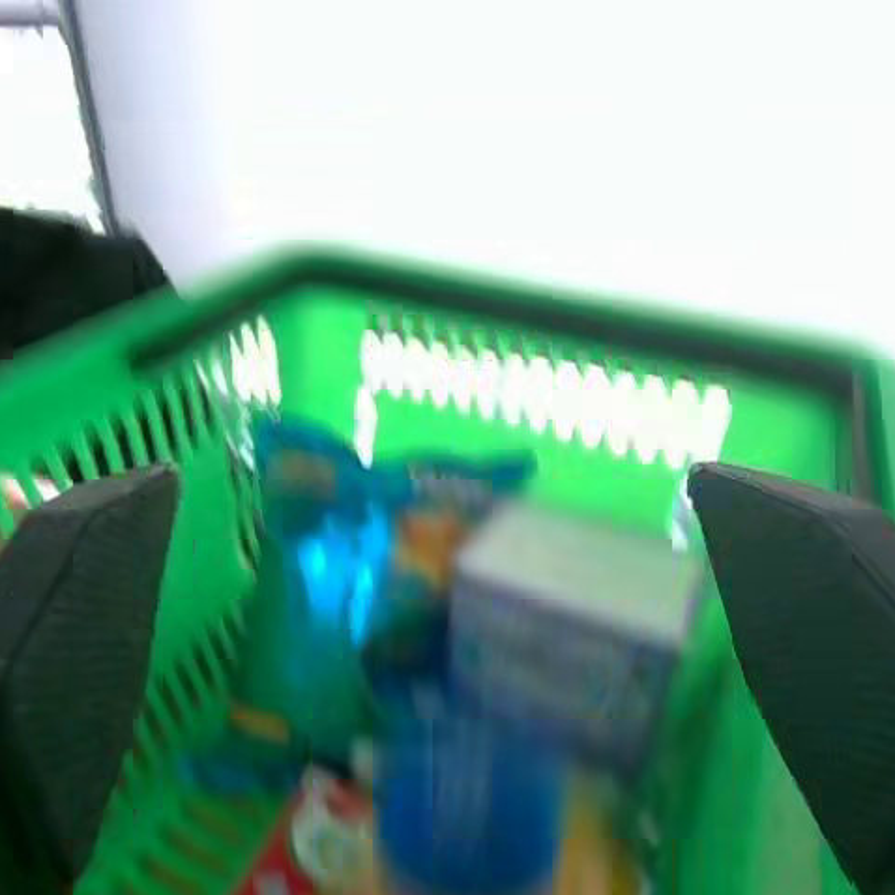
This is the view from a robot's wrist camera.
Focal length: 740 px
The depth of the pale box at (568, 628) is 23.5 cm.
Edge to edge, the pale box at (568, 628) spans 7.4 cm.
